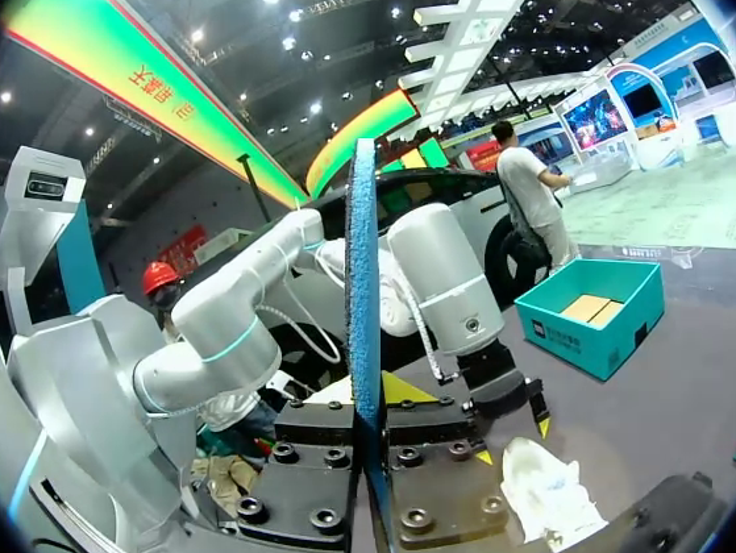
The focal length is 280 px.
From the lens, the surface at (419, 83) is about 598 cm away.
Of the surface at (177, 117) and the surface at (298, 437), the one sitting further away is the surface at (177, 117).
Of the surface at (227, 335) and the surface at (410, 378), the camera is farther from the surface at (410, 378).
The camera is separated from the surface at (483, 281) by 32 cm.
The real-world distance between the surface at (483, 281) and the surface at (227, 335) is approximately 36 cm.
The real-world distance between the surface at (198, 175) and the surface at (177, 117) is approximately 195 cm.
Measured point to point, the surface at (419, 83) and the surface at (298, 437) are 792 cm apart.
From the viewpoint of this photo, the surface at (198, 175) is 590 cm away.
